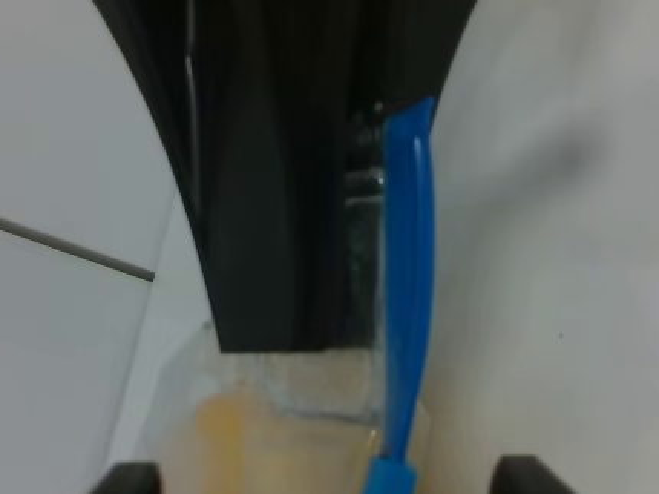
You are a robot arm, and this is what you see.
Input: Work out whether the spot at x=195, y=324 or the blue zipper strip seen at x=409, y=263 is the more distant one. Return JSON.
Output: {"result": "spot at x=195, y=324"}
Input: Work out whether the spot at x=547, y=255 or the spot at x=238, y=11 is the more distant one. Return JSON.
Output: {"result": "spot at x=547, y=255"}
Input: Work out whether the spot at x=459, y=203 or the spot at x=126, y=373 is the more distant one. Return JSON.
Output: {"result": "spot at x=126, y=373"}
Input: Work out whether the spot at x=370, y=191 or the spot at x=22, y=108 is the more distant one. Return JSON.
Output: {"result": "spot at x=22, y=108"}
